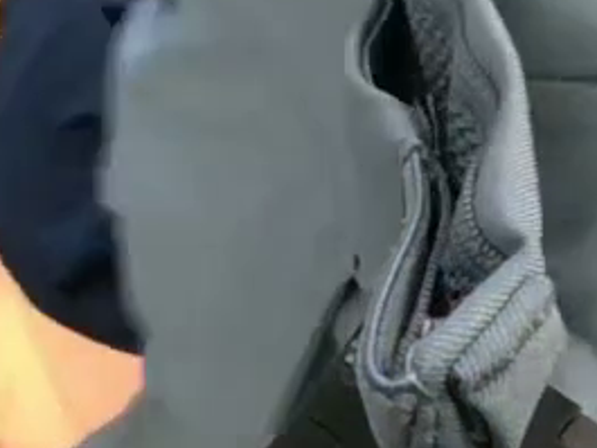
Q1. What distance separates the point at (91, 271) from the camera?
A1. The point at (91, 271) has a depth from the camera of 0.328m.

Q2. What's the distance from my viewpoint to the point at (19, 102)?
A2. From where the picture was taken, the point at (19, 102) is about 0.367m away.

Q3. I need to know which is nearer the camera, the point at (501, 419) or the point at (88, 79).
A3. Looking at the point at (501, 419) and the point at (88, 79), the camera sits closer to the point at (501, 419).

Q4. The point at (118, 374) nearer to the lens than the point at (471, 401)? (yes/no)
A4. No.

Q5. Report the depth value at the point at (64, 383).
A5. The depth of the point at (64, 383) is 0.345m.

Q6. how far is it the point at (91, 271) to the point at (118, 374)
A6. The 3D distance between the point at (91, 271) and the point at (118, 374) comes to 0.048m.

